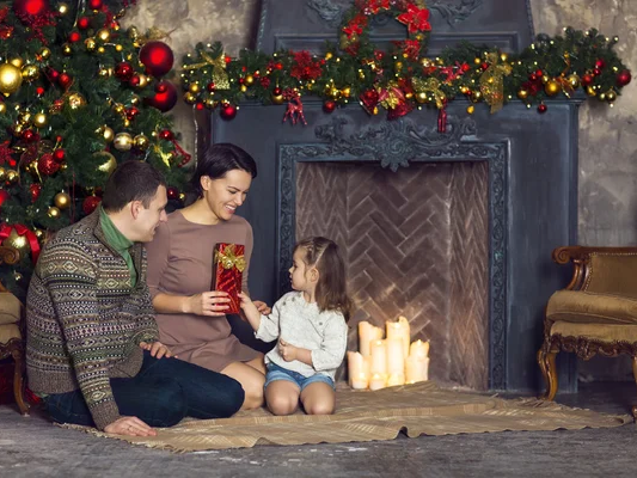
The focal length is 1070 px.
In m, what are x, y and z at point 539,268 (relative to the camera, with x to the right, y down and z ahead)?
(1.10, 0.15, 5.34)

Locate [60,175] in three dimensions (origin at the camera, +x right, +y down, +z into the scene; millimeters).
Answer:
(-1236, -306, 5136)

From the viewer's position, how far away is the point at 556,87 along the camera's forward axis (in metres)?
5.18

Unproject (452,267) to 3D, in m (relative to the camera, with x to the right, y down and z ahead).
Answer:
(0.71, 0.15, 5.75)

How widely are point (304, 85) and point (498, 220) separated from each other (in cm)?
117

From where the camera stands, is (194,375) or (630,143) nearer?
(194,375)

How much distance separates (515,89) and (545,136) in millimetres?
296

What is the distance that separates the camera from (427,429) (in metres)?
3.95

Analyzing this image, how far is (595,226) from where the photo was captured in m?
5.90

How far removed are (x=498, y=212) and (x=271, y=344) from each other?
1311 millimetres

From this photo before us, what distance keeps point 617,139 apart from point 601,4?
0.74m

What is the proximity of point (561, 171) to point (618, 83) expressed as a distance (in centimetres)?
51

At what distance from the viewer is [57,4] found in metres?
5.33

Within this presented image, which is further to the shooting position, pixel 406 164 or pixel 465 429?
pixel 406 164

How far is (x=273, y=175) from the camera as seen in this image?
537 cm

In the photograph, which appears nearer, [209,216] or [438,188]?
[209,216]

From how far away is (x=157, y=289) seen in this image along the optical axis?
4380 millimetres

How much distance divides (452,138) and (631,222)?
1260 mm

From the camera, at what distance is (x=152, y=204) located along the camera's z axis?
12.7ft

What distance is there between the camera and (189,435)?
3773 millimetres

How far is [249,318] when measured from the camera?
4.42 m
